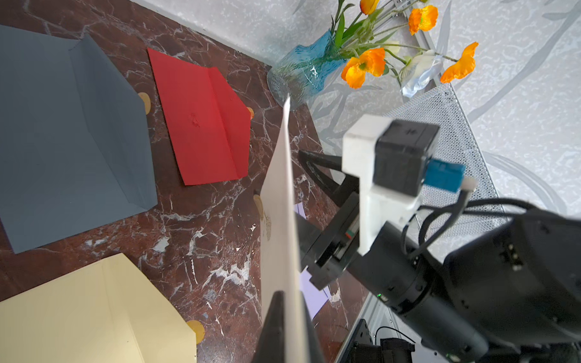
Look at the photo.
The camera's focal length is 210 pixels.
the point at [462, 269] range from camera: 14.3 centimetres.
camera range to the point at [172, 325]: 25.9 centimetres.
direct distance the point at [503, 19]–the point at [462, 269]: 71.0 centimetres.
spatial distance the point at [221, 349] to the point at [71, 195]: 25.4 centimetres.
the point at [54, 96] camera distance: 23.7 centimetres.
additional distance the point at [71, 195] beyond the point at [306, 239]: 5.9 centimetres.
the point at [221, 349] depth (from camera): 29.5 centimetres.
